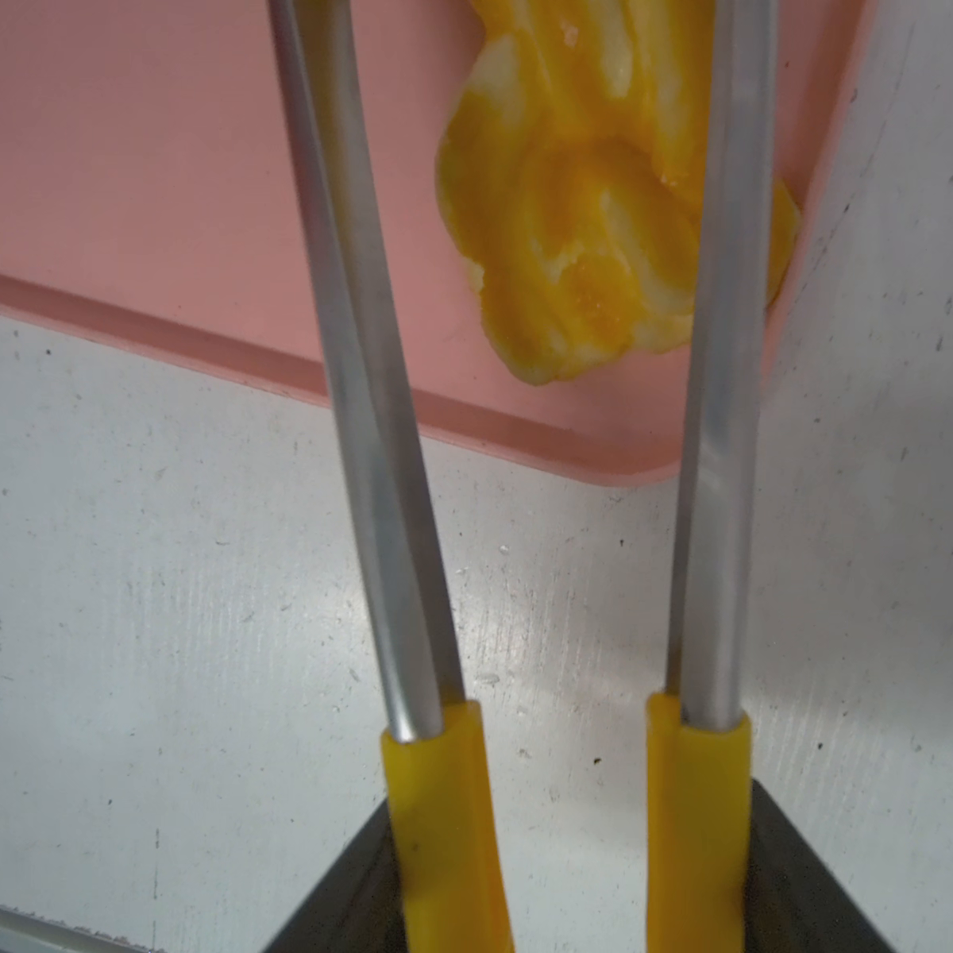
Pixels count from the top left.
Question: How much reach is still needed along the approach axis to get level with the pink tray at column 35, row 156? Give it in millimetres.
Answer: About 101 millimetres along the axis.

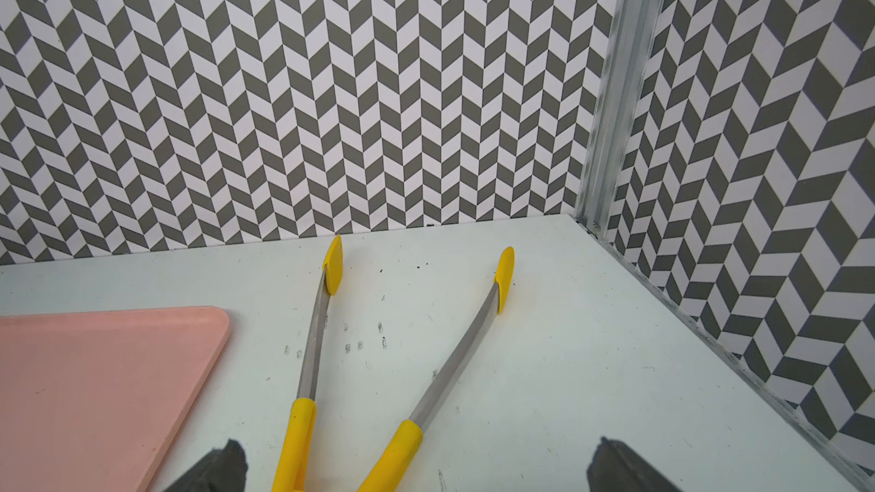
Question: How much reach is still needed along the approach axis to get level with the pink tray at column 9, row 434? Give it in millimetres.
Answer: About 106 millimetres along the axis.

